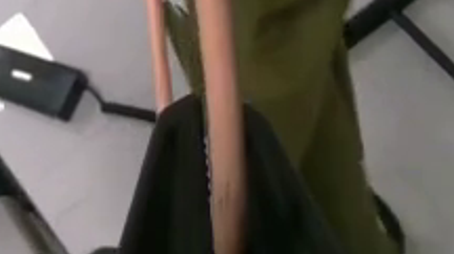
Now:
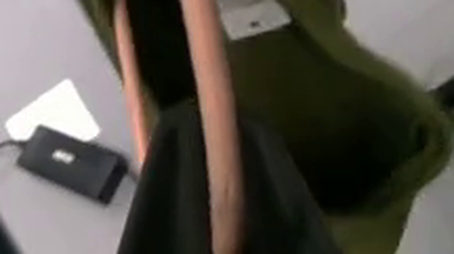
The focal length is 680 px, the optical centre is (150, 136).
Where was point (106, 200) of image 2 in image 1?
[66, 116]
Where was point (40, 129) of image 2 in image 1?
out of view
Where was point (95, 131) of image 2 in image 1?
[52, 48]
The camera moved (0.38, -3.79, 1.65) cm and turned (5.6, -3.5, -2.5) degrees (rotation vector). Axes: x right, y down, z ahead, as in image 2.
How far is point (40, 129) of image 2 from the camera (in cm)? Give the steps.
In image 1: out of view, so can't triangulate
Estimated depth ≈ 135.4 cm
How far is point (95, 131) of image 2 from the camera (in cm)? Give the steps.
In image 1: (52, 48)
Lens distortion: small
Without the rotation = (52, 48) rotated by (-5.6, 3.5, 2.5) degrees = (97, 112)
Parallax in y = 112 - 131 = -19 px
Pixels from centre = 112 - 136 = -24 px
Depth = (focal length × move down - pixels from centre × move ahead) / parallax = (680 × (-3.79) - (-24) × 1.65) / (-19) = (-2577.2 - (-39.6)) / (-19) = -2537.6 / (-19) = 133.6 cm
